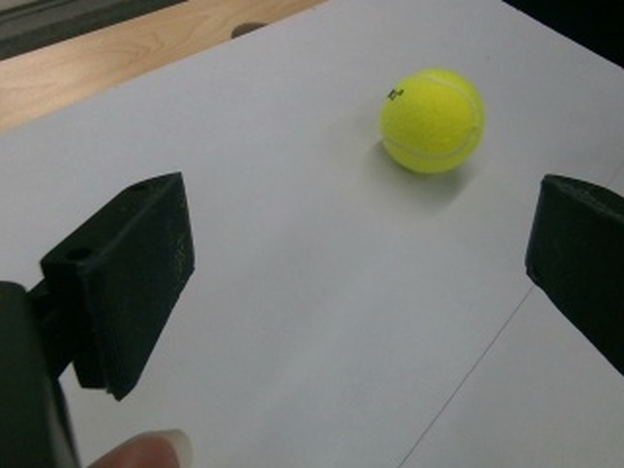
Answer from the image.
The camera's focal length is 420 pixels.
### Find the true width of the tennis ball.
roughly 0.062 m

